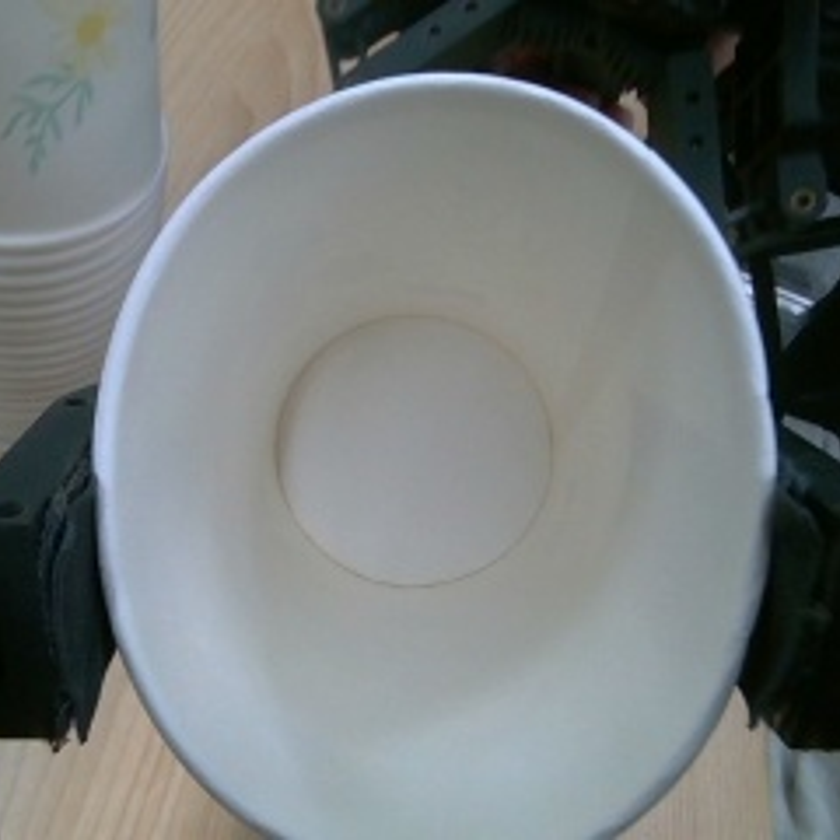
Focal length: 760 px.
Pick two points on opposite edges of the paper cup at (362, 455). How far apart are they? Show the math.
Real size ~ 7.1 cm
Edge pixels: (96, 455), (771, 455)
Size in pixels = 771 - 96 = 675 px
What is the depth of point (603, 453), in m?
0.108
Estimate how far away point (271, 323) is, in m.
0.110
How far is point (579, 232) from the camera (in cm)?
9.2
